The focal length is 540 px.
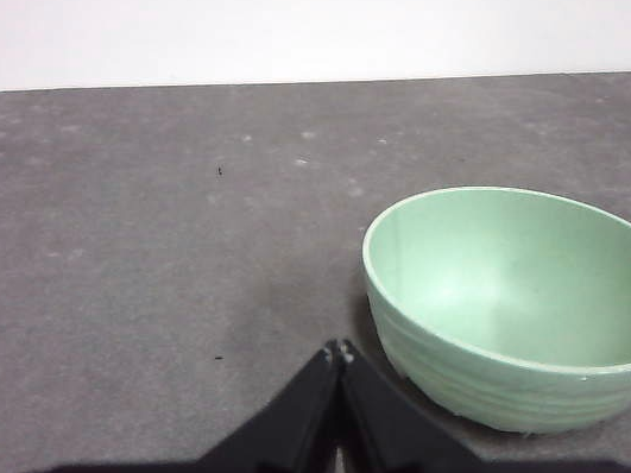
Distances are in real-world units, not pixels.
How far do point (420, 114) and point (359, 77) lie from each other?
15.4 centimetres

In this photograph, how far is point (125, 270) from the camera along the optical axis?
373 mm

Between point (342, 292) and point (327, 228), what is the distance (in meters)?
0.08

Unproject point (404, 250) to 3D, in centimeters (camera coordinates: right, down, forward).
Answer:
(5.0, 0.8, 29.9)

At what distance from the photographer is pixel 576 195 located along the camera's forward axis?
0.47m

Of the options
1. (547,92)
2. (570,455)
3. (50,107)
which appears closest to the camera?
(570,455)

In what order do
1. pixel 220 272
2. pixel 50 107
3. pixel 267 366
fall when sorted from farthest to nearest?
pixel 50 107 > pixel 220 272 > pixel 267 366

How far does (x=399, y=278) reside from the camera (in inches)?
11.70

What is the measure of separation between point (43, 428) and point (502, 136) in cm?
51.3

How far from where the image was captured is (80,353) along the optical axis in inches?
11.98

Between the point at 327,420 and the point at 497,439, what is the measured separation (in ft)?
0.59

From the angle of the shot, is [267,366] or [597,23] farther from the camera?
[597,23]

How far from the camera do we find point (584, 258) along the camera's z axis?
0.964 ft

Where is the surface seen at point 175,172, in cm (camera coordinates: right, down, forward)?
(-13.0, -5.9, 51.0)

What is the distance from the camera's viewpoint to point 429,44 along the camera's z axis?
75.7 centimetres

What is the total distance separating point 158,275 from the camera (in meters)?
0.37

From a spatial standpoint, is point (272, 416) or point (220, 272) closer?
point (272, 416)

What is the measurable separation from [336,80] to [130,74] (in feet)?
0.91

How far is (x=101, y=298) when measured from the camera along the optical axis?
0.35 m

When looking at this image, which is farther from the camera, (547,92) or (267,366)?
(547,92)

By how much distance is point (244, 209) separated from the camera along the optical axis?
44.8 cm

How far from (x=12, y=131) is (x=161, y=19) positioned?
0.23 meters

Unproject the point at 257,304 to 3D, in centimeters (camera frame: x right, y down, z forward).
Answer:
(-3.7, 4.3, 34.1)
